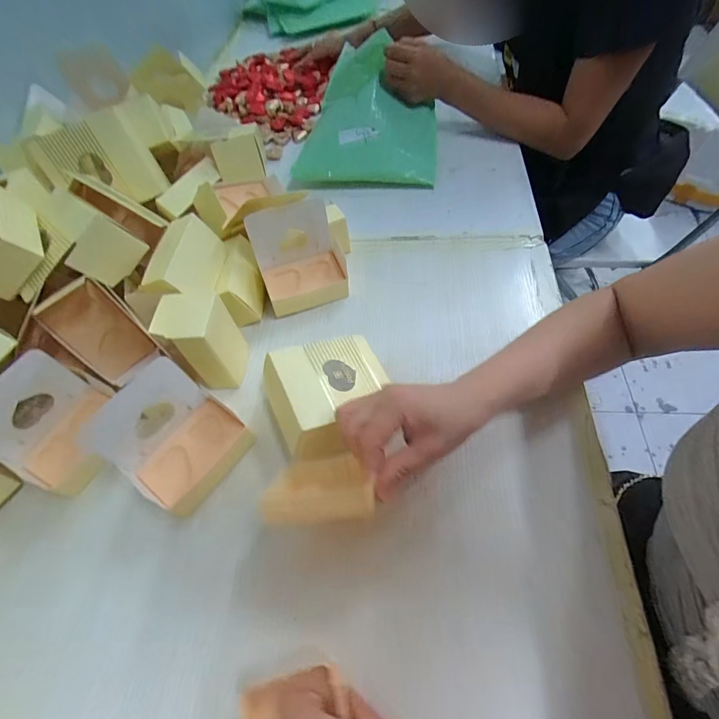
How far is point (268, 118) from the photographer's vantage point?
774 millimetres

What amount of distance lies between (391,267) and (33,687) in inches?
20.94

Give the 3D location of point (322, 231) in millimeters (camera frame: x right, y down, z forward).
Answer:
(-47, -160, 482)

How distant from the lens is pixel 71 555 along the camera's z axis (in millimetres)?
356

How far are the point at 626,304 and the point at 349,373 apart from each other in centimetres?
26.4

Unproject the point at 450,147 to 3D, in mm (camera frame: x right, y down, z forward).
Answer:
(155, -364, 661)

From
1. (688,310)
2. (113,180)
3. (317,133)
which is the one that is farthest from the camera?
(317,133)

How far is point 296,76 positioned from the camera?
0.867 meters

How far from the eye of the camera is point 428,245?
0.537 meters

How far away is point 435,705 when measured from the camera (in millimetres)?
284

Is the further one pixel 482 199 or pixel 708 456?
pixel 482 199

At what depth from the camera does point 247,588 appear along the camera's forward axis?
1.075 feet

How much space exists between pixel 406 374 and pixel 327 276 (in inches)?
6.64

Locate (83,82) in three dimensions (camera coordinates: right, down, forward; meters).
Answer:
(-0.408, -0.409, 0.571)

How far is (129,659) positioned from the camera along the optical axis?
1.034ft

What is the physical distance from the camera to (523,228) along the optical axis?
1.746ft

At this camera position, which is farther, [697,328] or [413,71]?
[413,71]

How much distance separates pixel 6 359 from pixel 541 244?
1.969ft

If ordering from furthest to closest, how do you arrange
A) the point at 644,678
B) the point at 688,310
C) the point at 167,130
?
the point at 167,130 > the point at 688,310 > the point at 644,678

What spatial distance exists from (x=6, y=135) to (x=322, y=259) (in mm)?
521

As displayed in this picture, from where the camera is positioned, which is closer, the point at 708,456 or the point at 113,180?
the point at 708,456

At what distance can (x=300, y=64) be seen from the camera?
0.851 metres

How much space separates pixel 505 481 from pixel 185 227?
1.388 ft
